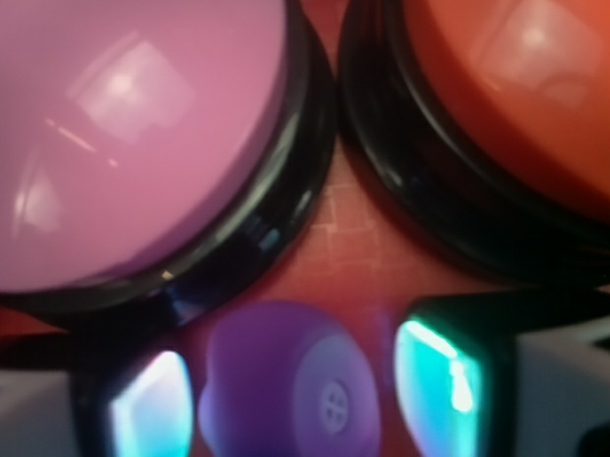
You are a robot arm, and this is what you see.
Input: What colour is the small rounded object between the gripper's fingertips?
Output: It is purple.
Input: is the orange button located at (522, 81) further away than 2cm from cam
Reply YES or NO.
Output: YES.
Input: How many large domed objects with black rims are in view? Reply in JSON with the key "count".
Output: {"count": 2}
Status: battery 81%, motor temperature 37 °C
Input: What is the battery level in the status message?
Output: 81%
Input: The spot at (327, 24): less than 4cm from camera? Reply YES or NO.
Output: NO.
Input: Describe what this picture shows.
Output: A close-up from a gripper camera shows a small purple object between two shiny fingertips, with a pink dome and an orange dome, both rimmed in black, on a reddish surface.
